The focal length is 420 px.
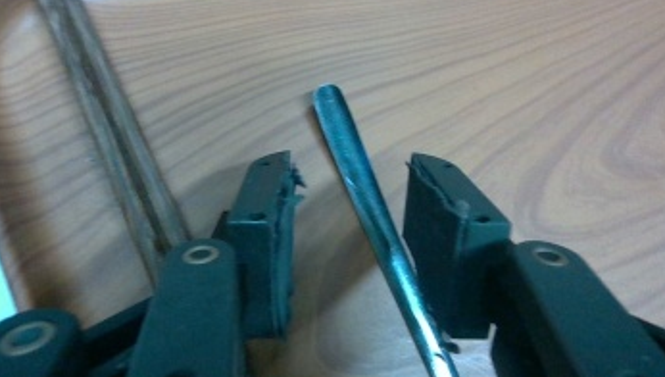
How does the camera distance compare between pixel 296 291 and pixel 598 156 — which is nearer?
pixel 296 291

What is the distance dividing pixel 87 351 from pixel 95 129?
0.061 meters

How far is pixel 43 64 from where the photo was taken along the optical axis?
0.341 ft

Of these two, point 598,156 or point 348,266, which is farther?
point 598,156

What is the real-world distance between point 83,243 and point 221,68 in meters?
0.059

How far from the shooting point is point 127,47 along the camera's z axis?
11.2 cm

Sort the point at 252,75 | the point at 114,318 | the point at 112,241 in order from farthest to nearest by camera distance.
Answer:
the point at 252,75 → the point at 112,241 → the point at 114,318

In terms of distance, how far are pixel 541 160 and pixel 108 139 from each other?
0.132 meters

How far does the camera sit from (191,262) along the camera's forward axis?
68 mm

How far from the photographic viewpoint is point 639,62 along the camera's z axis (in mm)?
172

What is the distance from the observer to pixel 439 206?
0.270 ft

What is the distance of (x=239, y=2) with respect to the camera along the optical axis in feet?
0.417

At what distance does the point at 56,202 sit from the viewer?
0.313 ft

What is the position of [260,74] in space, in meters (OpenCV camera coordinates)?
(-0.021, -0.034, 0.122)

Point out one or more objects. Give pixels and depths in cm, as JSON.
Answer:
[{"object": "wooden tray", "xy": [529, 70], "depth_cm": 15.3}, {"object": "spoon", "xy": [379, 233], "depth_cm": 11.6}]

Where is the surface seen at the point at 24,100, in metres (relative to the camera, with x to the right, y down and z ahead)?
(-0.078, -0.022, 0.100)

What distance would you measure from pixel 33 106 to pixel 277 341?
3.33 inches

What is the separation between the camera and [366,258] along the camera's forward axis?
11.4cm
